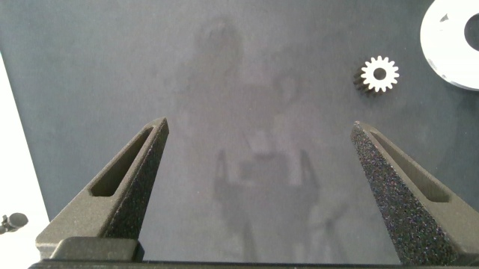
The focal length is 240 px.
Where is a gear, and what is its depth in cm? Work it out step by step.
Pixel: (378, 75)
Edge pixels: (359, 76), (396, 72)
Span in pixels = sqrt((396 - 359)^2 + (76 - 72)^2) = 37 px
Actual span ≈ 4.1 cm
Depth = focal length * actual span / span in pixels = 240 * 4.1 / 37 = 26.6 cm
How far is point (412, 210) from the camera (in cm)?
7.9
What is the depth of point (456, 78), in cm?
29.0
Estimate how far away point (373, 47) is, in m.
0.308
